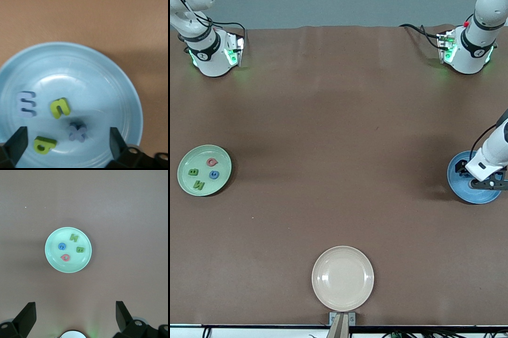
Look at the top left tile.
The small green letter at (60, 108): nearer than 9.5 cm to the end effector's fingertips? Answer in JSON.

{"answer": true}

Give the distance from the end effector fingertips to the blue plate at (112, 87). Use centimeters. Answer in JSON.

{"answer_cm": 7.9}

